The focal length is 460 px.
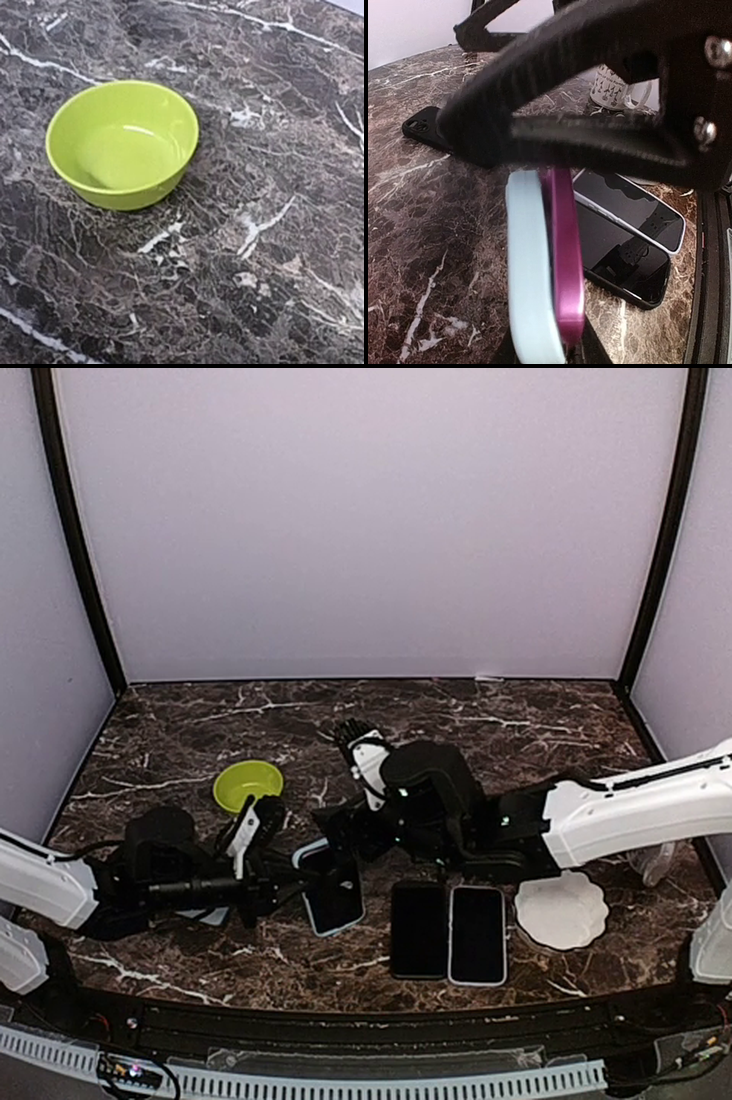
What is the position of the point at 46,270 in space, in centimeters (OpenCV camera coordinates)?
(-9.8, 6.6, 32.3)

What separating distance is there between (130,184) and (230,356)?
149 mm

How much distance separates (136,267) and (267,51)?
0.28 metres

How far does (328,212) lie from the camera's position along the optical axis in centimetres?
35.0

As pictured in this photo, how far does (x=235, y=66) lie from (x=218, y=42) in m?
0.05

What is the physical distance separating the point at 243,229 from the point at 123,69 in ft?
0.71

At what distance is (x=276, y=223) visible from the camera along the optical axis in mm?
345

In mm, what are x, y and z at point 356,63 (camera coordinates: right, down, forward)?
(189, -124, 460)

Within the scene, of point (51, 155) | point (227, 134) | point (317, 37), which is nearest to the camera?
point (51, 155)

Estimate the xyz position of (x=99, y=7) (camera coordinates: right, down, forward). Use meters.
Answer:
(-0.101, -0.214, 0.532)

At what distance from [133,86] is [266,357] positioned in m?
0.23

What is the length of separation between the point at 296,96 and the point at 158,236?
19.8cm

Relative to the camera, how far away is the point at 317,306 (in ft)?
1.00

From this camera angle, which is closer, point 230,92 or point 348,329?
point 348,329

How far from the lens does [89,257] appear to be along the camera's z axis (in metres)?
0.33

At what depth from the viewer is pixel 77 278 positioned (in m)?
0.32

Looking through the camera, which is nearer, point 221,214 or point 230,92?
point 221,214

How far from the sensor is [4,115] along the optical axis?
421 mm

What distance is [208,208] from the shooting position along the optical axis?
0.35 m

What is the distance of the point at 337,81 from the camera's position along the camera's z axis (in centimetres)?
44.4

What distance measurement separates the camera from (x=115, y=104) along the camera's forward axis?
374 millimetres

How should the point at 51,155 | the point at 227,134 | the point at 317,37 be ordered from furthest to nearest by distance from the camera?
the point at 317,37
the point at 227,134
the point at 51,155
